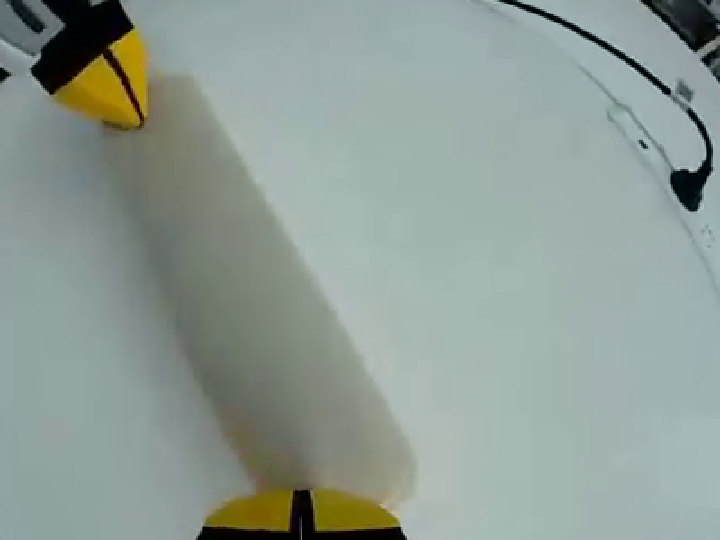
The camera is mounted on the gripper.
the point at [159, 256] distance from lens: 17 centimeters
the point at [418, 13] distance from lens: 27 centimeters
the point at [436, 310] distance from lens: 17 centimeters
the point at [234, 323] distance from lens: 16 centimeters
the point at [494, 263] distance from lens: 19 centimeters
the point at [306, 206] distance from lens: 19 centimeters
